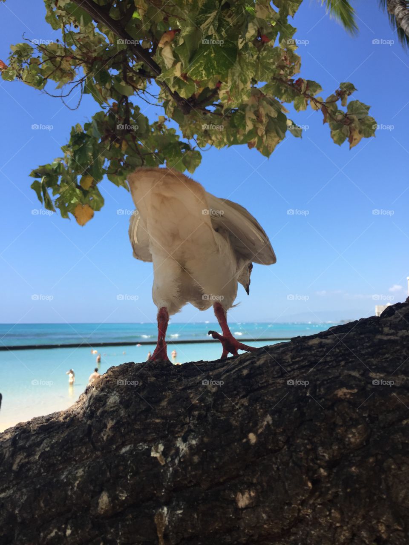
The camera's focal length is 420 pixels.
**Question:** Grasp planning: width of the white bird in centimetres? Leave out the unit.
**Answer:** 10.6

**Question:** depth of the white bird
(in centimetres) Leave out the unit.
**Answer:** 38.1

